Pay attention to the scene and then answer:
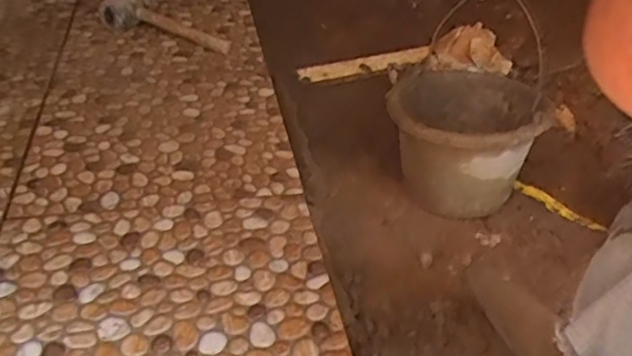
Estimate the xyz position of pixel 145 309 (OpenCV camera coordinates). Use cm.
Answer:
(-19.2, 14.7, 68.8)

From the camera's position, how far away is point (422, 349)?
697 mm

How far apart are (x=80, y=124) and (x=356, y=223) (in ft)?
1.62

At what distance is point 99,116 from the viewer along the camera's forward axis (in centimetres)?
103.3

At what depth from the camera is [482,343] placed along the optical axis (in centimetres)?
69.5

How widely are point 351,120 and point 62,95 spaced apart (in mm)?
515

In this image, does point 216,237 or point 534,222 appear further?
point 534,222

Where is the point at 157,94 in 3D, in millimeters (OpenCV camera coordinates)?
(-283, -149, 1092)

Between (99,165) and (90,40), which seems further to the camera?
(90,40)

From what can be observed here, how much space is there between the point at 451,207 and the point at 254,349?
1.218ft

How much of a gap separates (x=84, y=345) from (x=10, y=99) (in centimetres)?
58.5

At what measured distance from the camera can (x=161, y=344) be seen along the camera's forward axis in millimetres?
650

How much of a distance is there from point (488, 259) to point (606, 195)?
292mm

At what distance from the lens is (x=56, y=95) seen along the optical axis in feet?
3.53

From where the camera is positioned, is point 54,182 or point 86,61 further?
point 86,61

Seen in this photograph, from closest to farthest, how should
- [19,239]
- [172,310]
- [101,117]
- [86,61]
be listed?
1. [172,310]
2. [19,239]
3. [101,117]
4. [86,61]

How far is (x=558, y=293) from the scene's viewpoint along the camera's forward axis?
2.636 feet

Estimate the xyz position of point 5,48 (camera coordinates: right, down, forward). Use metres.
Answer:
(-0.606, -0.251, 1.197)

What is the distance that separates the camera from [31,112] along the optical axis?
3.381ft

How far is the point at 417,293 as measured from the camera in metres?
0.77

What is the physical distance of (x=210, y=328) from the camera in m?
0.67

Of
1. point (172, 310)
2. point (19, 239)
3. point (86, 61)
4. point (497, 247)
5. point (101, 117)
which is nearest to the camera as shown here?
point (172, 310)

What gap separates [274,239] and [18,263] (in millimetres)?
309
